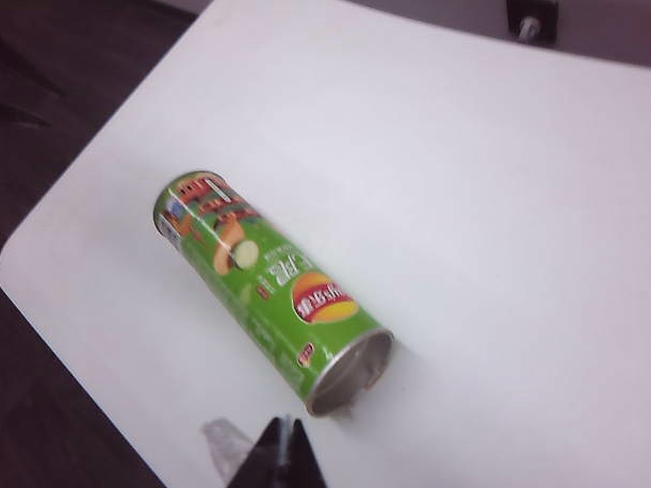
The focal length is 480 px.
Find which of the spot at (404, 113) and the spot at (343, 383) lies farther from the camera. The spot at (404, 113)
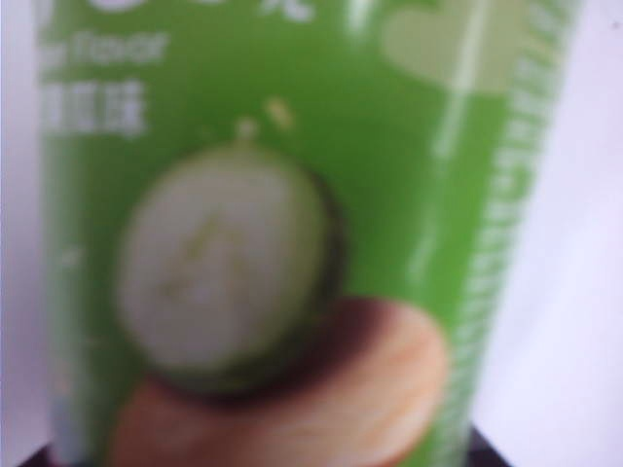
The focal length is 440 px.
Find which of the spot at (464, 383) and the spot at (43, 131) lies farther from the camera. The spot at (464, 383)
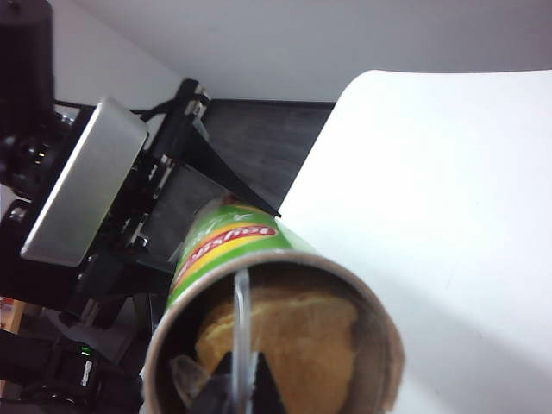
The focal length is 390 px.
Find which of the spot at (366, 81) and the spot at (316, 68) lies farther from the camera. The spot at (316, 68)
